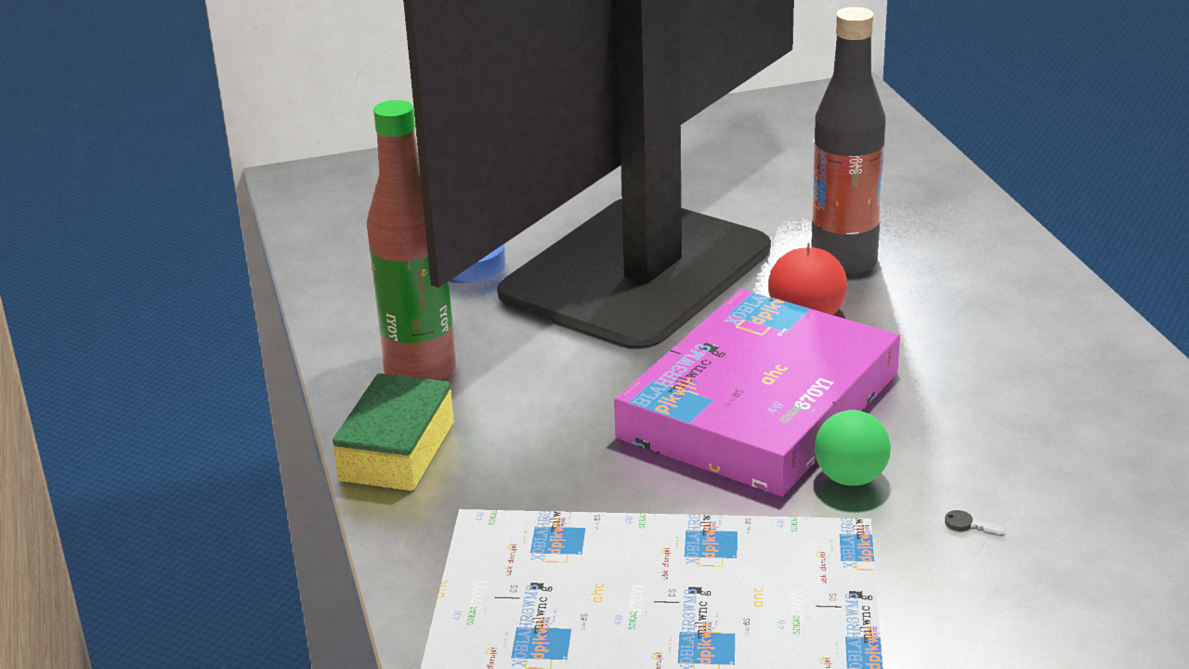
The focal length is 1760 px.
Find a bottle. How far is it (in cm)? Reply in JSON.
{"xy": [849, 150], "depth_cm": 149.2}
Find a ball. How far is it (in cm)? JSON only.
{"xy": [853, 448], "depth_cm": 125.6}
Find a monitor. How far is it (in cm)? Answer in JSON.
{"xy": [568, 124], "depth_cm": 140.8}
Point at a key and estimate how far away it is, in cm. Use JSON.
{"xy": [967, 522], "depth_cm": 124.2}
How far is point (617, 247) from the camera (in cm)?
158.9
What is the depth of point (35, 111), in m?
3.74
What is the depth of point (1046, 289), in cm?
151.9
